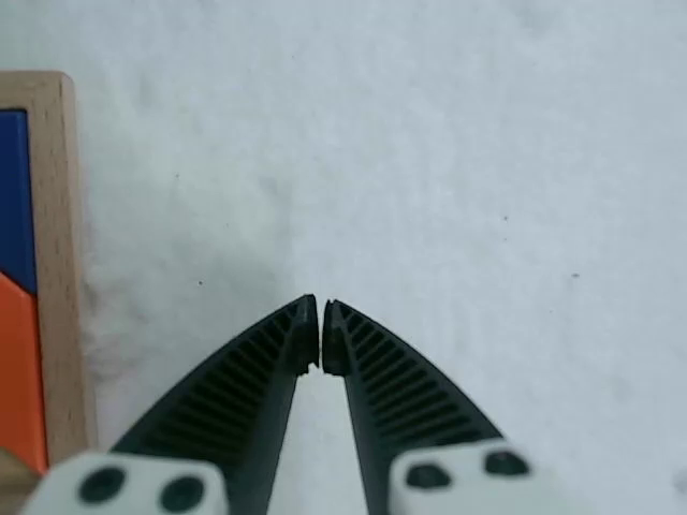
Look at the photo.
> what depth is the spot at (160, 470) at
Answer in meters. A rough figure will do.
About 0.07m
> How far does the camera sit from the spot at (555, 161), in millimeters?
About 149mm
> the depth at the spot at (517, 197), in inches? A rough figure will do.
About 6in
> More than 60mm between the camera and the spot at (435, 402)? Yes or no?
Yes
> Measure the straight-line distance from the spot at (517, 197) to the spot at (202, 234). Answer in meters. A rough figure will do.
About 0.09m
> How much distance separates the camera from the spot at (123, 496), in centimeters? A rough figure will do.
About 7cm
